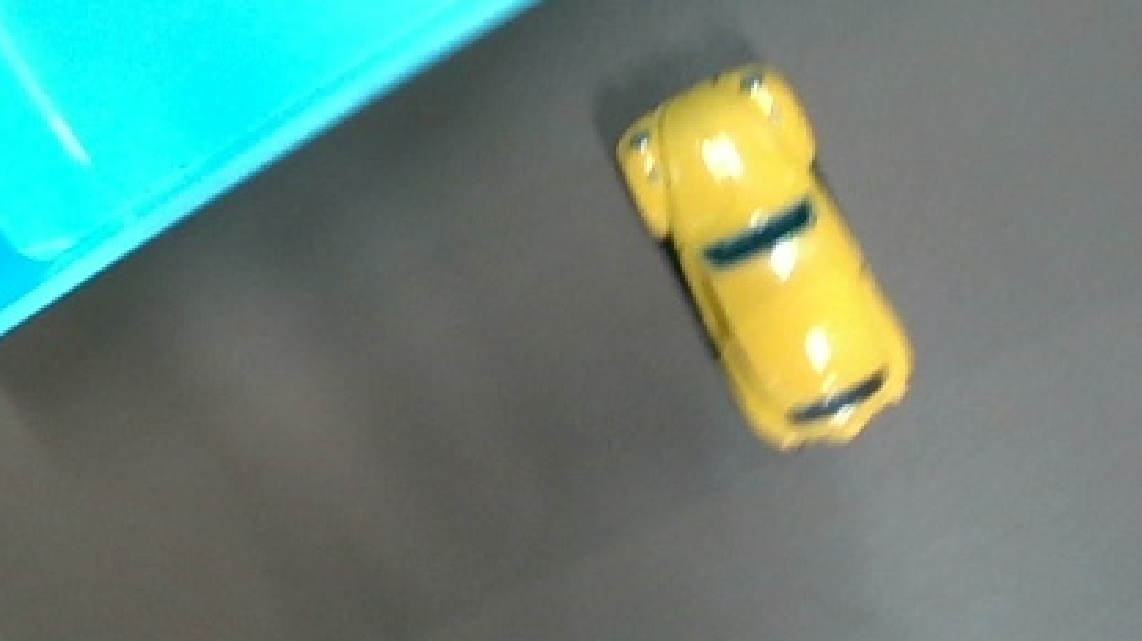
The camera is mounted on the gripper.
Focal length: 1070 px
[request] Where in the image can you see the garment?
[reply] can't see any garment
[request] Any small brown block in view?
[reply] no
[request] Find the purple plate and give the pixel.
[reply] not in this picture
